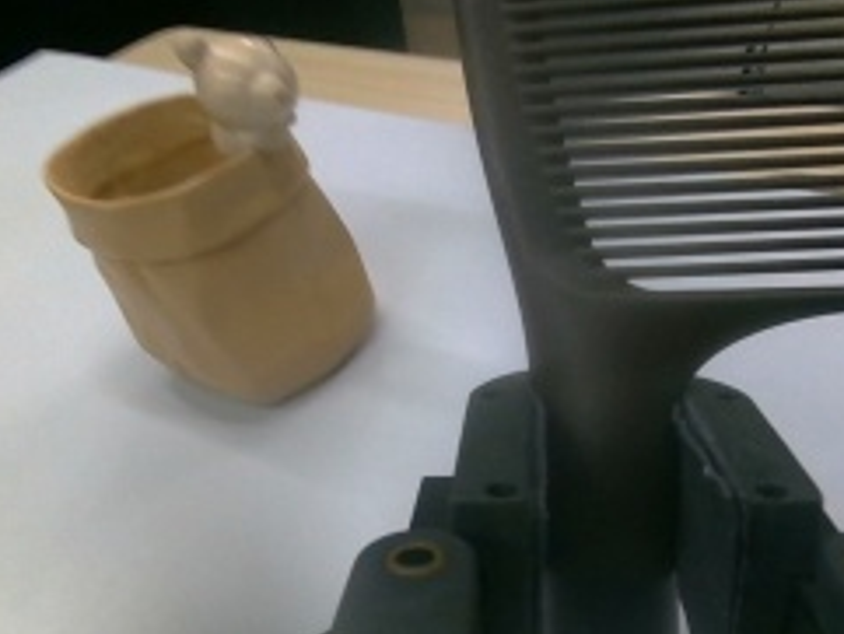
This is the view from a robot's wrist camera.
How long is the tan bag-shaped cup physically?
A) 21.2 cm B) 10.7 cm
B) 10.7 cm
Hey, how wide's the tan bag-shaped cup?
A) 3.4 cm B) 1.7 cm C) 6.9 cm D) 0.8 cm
C) 6.9 cm
